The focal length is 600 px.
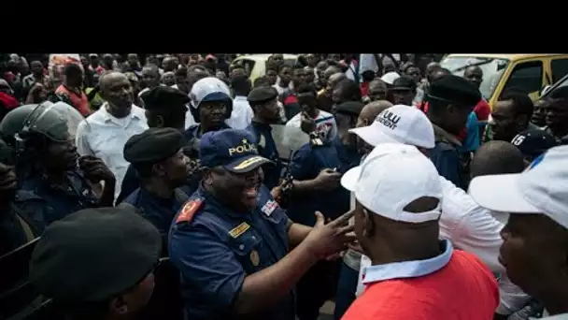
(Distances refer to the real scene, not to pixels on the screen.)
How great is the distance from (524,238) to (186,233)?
4.63 feet

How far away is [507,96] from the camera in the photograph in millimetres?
5121

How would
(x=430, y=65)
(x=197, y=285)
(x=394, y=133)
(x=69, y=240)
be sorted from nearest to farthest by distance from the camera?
(x=69, y=240) < (x=197, y=285) < (x=394, y=133) < (x=430, y=65)

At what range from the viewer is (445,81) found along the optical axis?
12.9ft

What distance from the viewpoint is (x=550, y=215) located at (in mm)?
1425

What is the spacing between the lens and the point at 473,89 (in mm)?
3916

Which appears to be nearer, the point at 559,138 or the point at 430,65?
the point at 559,138

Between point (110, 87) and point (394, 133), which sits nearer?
point (394, 133)

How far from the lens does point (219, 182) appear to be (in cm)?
268

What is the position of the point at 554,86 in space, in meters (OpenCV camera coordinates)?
(2.90, -0.79, 6.45)

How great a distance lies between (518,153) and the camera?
3.03 m

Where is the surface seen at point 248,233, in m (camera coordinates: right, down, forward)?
(-0.16, 0.32, 2.60)

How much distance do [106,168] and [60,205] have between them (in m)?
0.44

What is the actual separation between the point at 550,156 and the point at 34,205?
2416mm

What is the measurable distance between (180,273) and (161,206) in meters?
0.66

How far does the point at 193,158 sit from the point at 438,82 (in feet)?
5.56

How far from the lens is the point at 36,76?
438 inches

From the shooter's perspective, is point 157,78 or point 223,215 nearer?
point 223,215

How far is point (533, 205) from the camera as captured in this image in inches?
57.9

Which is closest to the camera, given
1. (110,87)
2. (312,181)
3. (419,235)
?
(419,235)

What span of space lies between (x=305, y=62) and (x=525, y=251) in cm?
1203

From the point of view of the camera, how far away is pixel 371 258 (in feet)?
6.56

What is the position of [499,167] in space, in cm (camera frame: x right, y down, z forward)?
(105, 4, 295)
